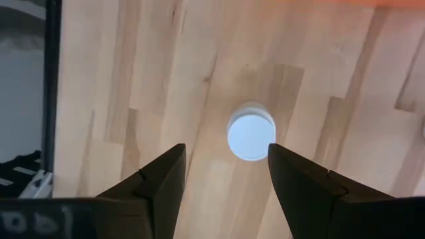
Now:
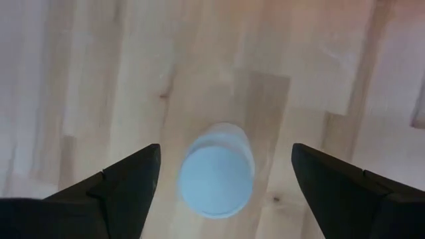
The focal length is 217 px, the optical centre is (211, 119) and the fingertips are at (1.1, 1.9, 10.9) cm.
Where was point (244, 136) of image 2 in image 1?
[267, 112]
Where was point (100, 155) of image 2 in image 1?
[158, 124]
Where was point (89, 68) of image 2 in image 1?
[150, 56]
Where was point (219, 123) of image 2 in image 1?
[248, 102]
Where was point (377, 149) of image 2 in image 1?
[367, 124]
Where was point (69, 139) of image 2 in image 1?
[133, 110]
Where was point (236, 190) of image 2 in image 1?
[266, 142]
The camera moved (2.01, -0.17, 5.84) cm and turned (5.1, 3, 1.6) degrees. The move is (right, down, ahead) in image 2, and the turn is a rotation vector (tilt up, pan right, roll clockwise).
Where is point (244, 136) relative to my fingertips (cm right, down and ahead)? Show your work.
Same point in image 1: (267, 112)
Lens distortion: small
Corrected for the turn = (267, 112) rotated by (-5.1, -3, -1.6) degrees = (255, 130)
Disparity in x = 255 - 244 = 11 px
Pixels from centre = 255 - 211 = 44 px
Depth = (focal length * move right - pixels from centre * move ahead) / disparity = (217 * 2.01 - 44 * 5.84) / 11 = (436.17 - 256.96) / 11 = 179.21 / 11 = 16.3 cm
Right of the camera = (x - centre x) * depth / focal length = (244 - 211) * 16.3 / 217 = 2.5 cm
Down from the camera = (y - centre y) * depth / focal length = (136 - 119) * 16.3 / 217 = 1.3 cm
From the fingertips = (right, down, depth) - fingertips = (2.5, 1.3, 16.3) - (1.1, 1.9, 10.9) = (1.4, -0.6, 5.4) cm
Between the fingers? no
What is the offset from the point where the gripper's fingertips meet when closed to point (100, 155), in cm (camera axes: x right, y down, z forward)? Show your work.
Same point in image 1: (158, 124)
Lens distortion: small
Corrected for the turn = (158, 124) rotated by (-5.1, -3, -1.6) degrees = (146, 145)
Disparity in x = 146 - 100 = 46 px
Pixels from centre = 146 - 211 = -65 px
Depth = (focal length * move right - pixels from centre * move ahead) / disparity = (217 * 2.01 - (-65) * 5.84) / 46 = (436.17 - (-379.6)) / 46 = 815.77 / 46 = 17.7 cm
Right of the camera = (x - centre x) * depth / focal length = (100 - 211) * 17.7 / 217 = -9.1 cm
Down from the camera = (y - centre y) * depth / focal length = (155 - 119) * 17.7 / 217 = 2.9 cm
From the fingertips = (right, down, depth) - fingertips = (-9.1, 2.9, 17.7) - (1.1, 1.9, 10.9) = (-10.2, 1.0, 6.8) cm
Between the fingers? no
